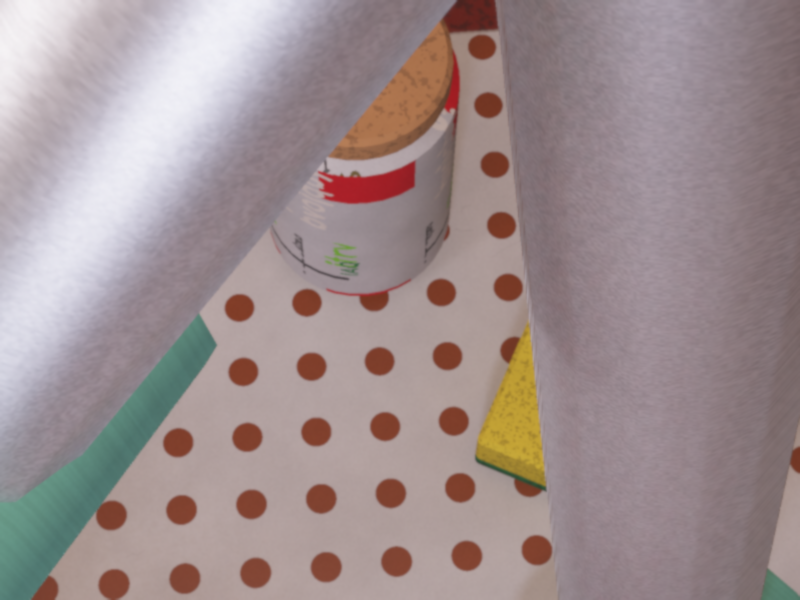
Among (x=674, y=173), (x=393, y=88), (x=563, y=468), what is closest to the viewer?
(x=674, y=173)

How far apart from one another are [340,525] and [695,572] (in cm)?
35.7

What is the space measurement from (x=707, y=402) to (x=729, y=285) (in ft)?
0.155

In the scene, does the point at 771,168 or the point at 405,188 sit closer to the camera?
the point at 771,168

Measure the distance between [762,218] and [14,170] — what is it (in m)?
0.115

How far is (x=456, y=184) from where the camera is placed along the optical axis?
0.843 meters

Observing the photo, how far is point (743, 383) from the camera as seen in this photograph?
355 mm

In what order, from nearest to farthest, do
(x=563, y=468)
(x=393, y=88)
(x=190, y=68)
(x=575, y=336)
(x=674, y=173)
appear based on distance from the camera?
1. (x=190, y=68)
2. (x=674, y=173)
3. (x=575, y=336)
4. (x=563, y=468)
5. (x=393, y=88)

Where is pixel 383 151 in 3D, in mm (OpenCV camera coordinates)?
(-6, -50, 700)

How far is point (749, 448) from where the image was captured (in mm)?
388

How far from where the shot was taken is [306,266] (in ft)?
2.643

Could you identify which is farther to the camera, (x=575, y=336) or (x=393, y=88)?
(x=393, y=88)

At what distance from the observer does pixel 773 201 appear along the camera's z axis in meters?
0.293

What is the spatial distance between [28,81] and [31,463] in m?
0.072

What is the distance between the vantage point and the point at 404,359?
81.7 centimetres

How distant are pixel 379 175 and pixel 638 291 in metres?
0.398

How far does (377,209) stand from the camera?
73.9cm

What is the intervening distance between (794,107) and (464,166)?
1.895 ft

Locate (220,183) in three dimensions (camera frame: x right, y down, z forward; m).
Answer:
(-0.020, -0.013, 0.233)

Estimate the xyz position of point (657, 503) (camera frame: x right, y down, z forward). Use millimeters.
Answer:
(51, 40, 408)

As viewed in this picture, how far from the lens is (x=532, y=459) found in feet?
2.538

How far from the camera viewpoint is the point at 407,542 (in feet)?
2.598

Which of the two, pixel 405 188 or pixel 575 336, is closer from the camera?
pixel 575 336
